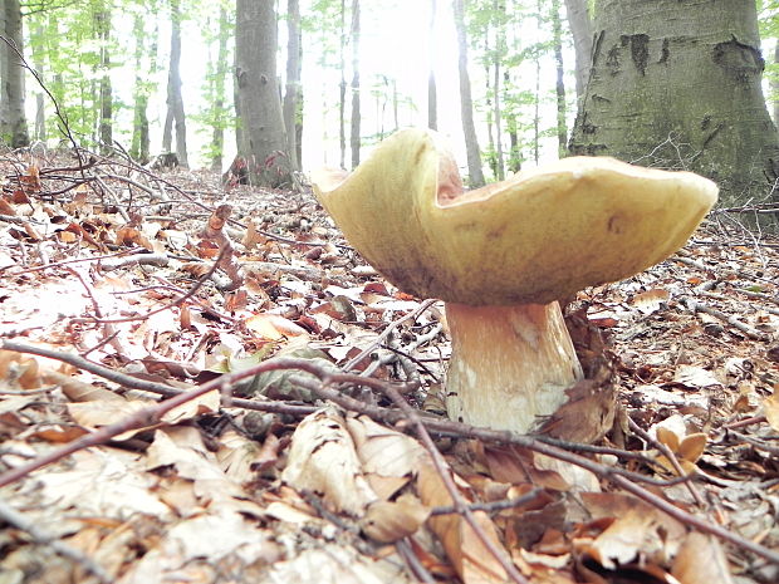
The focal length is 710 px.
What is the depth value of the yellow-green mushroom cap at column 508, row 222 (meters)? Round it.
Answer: Approximately 0.22 m.
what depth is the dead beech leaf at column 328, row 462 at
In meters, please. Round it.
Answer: The dead beech leaf at column 328, row 462 sits about 0.23 m away.
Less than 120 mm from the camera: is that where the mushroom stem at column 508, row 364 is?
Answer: no
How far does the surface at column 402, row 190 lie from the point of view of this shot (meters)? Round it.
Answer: About 0.24 m.
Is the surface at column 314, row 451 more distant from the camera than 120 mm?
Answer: yes
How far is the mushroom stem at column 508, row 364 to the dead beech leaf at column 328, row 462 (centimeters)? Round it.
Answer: That's roughly 9 cm.
